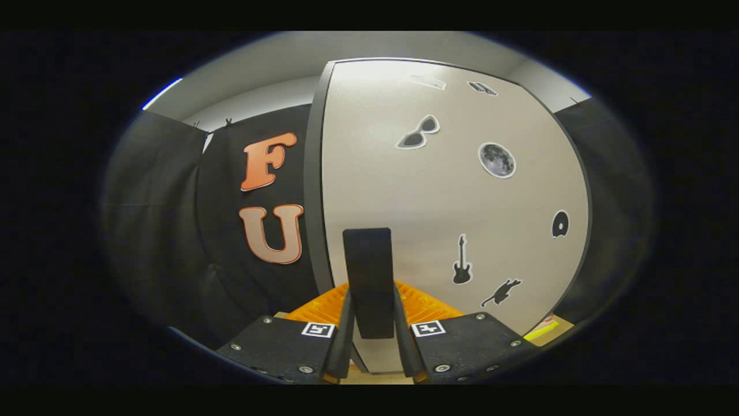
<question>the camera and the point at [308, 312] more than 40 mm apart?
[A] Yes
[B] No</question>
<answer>A</answer>
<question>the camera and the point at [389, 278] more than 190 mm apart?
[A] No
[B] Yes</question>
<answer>A</answer>
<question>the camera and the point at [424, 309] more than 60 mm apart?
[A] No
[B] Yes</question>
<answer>B</answer>
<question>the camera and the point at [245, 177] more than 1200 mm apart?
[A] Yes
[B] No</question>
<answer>B</answer>
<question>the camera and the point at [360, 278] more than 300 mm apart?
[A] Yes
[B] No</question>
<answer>B</answer>
